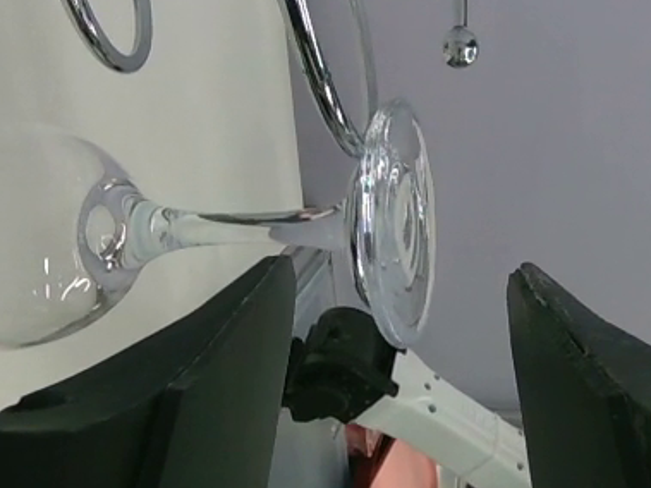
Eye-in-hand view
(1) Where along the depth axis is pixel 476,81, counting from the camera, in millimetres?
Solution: About 750 millimetres from the camera.
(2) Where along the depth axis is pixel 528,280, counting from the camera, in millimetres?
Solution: About 126 millimetres from the camera.
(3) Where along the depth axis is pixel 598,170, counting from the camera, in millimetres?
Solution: About 747 millimetres from the camera.
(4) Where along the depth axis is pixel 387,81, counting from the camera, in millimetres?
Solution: About 783 millimetres from the camera.
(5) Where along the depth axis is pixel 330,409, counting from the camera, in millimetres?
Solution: About 560 millimetres from the camera.
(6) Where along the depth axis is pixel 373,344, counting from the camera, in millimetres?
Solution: About 569 millimetres from the camera.
